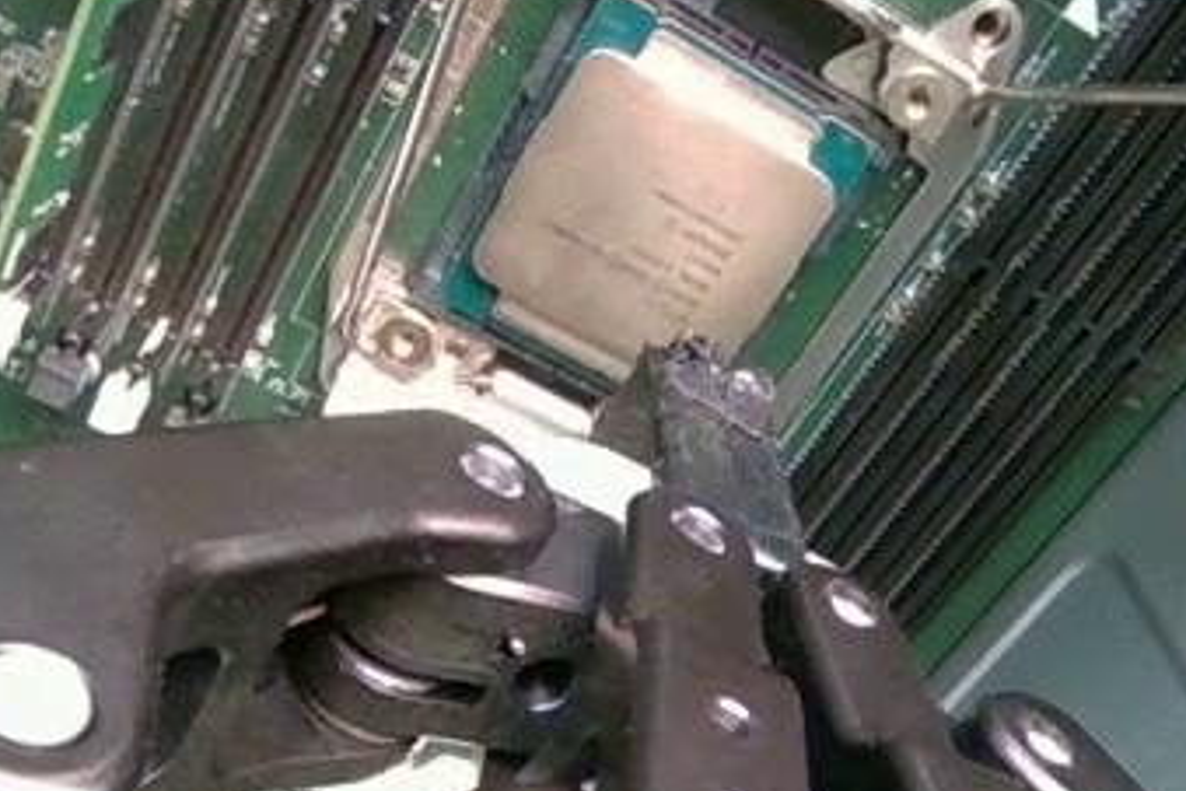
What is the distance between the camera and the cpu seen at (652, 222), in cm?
20.1 cm
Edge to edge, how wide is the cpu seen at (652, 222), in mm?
44 mm
